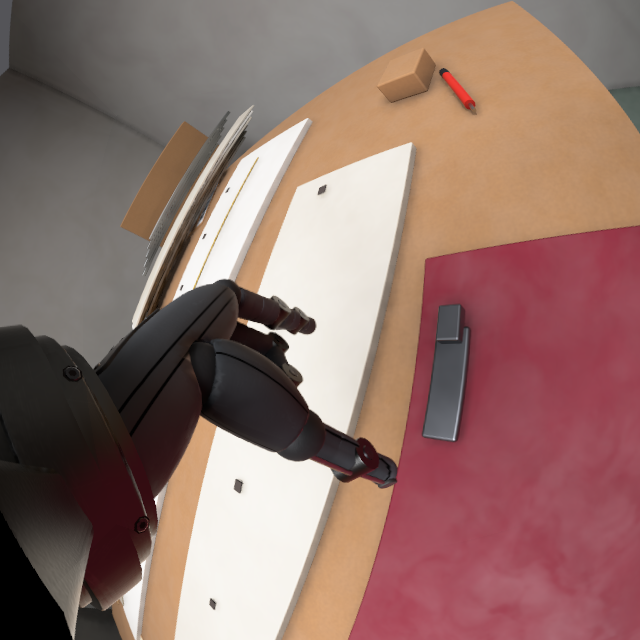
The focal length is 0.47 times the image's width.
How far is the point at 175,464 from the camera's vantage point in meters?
0.061

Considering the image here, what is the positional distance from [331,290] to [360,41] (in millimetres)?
1322

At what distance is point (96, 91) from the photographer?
116.9cm

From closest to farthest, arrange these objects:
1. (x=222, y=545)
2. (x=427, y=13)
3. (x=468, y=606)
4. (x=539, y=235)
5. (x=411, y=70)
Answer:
(x=468, y=606), (x=539, y=235), (x=222, y=545), (x=411, y=70), (x=427, y=13)

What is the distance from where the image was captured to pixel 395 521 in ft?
0.662

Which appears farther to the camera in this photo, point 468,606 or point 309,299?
point 309,299

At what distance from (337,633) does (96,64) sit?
240.0 centimetres

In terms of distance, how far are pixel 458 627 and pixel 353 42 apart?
5.434ft

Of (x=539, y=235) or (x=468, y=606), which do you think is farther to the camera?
(x=539, y=235)

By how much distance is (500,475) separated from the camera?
16.4cm

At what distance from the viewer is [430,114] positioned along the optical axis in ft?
1.147

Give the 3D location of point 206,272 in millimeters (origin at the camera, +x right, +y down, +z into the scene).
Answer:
(-272, -114, 683)

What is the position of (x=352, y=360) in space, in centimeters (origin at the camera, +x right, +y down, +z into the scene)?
(3.1, 3.9, 28.8)

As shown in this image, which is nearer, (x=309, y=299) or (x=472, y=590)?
(x=472, y=590)

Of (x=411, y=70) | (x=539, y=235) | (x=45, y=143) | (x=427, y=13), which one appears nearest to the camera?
(x=539, y=235)

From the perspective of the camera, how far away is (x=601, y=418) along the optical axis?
0.127 m

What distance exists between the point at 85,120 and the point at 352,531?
245.5 centimetres

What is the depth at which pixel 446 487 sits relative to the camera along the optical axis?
18.7cm

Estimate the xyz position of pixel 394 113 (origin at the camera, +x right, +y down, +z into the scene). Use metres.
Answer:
(0.124, -0.344, 0.412)

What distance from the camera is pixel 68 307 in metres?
1.301

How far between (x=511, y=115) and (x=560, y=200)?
14.9 cm

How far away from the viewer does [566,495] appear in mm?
125

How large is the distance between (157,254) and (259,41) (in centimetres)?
138.4
